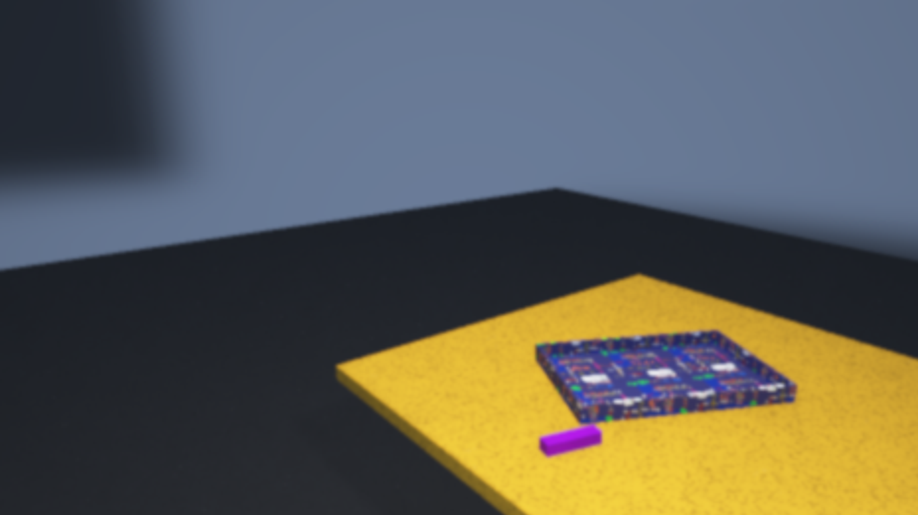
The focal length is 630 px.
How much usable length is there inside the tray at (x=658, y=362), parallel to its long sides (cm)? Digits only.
36.7
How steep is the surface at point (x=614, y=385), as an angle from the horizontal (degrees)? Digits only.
0
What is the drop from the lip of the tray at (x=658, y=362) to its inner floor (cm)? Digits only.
2.8
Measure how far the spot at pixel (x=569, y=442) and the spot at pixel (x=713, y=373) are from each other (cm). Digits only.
38.0
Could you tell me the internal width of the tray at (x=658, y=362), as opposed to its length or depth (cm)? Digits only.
22.2
